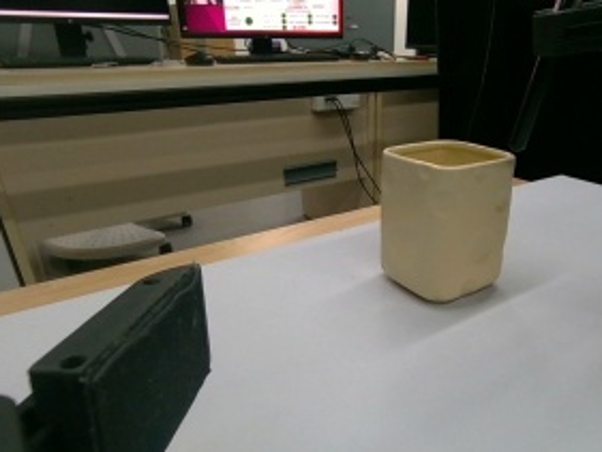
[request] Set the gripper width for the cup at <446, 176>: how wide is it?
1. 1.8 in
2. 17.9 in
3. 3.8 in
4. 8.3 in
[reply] 3
